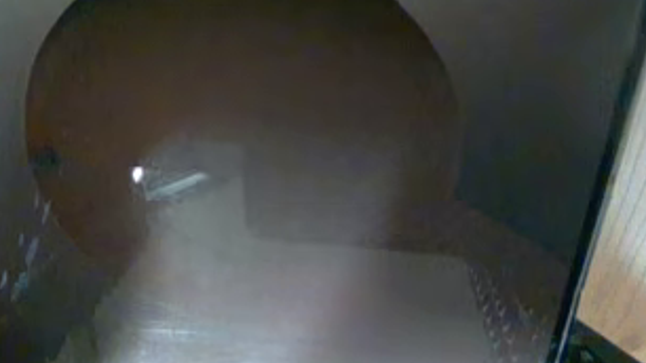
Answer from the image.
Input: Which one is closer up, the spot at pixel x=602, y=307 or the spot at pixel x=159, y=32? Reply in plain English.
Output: The nearer one is the spot at pixel x=159, y=32.
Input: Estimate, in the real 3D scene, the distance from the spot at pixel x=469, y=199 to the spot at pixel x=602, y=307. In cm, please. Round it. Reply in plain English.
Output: They're about 71 cm apart.
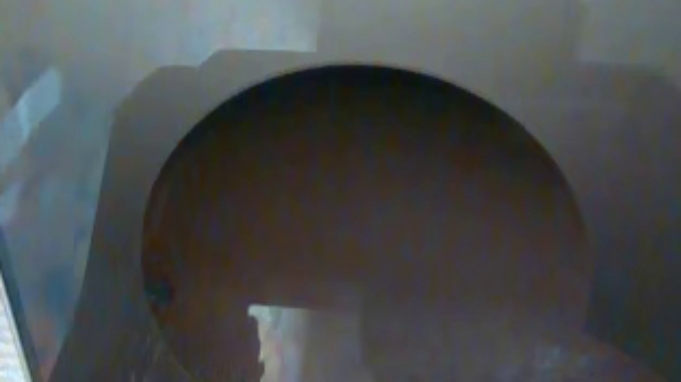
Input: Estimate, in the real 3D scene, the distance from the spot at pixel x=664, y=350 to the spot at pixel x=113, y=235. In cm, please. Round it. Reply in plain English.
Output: They're about 6 cm apart.
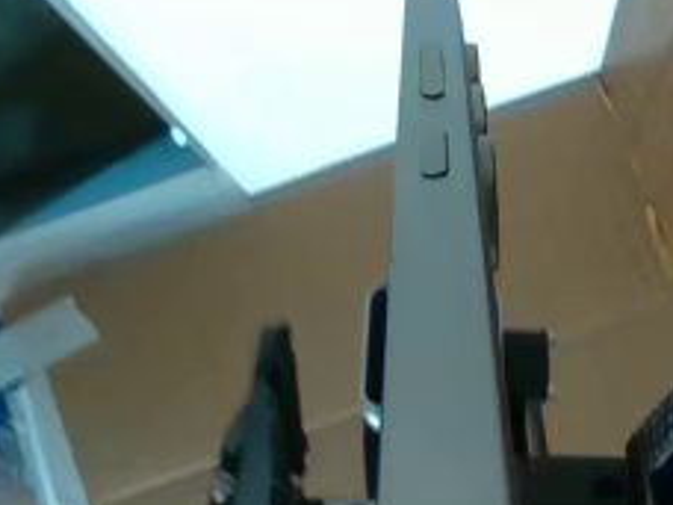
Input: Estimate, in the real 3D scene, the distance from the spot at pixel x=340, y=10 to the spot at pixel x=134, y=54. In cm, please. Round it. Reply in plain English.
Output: They're about 14 cm apart.
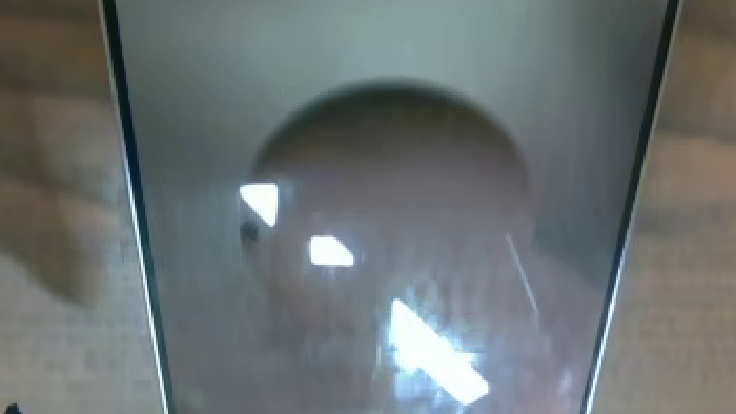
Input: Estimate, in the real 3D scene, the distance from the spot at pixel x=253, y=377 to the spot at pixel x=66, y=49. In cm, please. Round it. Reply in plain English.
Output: They're about 6 cm apart.
